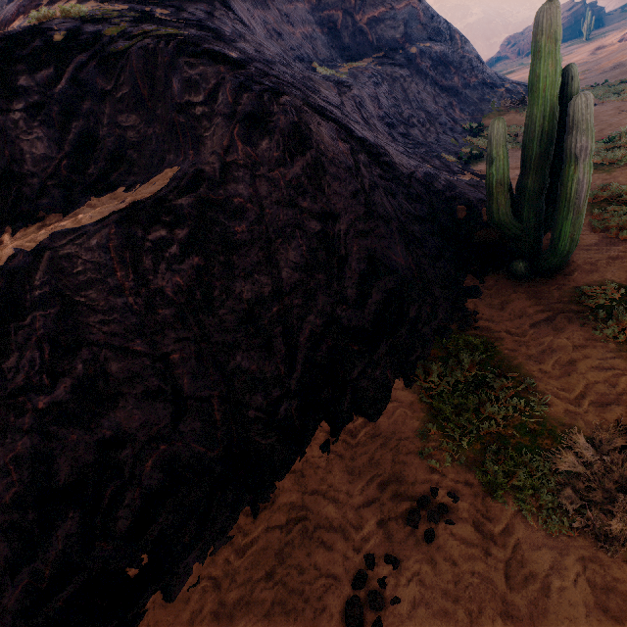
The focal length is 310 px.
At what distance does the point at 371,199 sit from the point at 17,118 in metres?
6.18

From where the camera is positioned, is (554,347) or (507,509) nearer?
(507,509)

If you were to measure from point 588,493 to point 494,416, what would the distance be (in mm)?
1205

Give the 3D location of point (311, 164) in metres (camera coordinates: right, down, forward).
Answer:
(-0.04, -2.40, 5.04)

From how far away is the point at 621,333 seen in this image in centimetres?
445

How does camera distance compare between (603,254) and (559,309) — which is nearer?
(559,309)

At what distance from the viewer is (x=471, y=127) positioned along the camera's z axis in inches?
584

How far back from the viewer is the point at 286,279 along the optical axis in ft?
15.9

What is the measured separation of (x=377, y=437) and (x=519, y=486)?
1682 mm

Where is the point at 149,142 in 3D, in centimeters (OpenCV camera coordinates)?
(-281, -293, 537)

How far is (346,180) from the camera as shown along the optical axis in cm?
541

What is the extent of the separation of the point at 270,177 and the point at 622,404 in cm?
548

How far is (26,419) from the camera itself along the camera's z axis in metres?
3.58

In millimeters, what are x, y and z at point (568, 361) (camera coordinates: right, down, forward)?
(3565, 664, 4379)

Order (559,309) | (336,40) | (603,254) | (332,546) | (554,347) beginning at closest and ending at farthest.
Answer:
1. (332,546)
2. (554,347)
3. (559,309)
4. (603,254)
5. (336,40)

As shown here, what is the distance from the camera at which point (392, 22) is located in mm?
17797

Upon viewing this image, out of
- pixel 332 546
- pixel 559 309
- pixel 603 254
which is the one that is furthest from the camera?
pixel 603 254

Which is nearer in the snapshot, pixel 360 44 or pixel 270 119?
pixel 270 119

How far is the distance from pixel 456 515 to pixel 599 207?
839 centimetres

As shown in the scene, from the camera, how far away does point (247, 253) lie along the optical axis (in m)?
4.69

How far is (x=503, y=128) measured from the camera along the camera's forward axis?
4.92m

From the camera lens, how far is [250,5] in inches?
495

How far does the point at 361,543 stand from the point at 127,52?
27.3ft
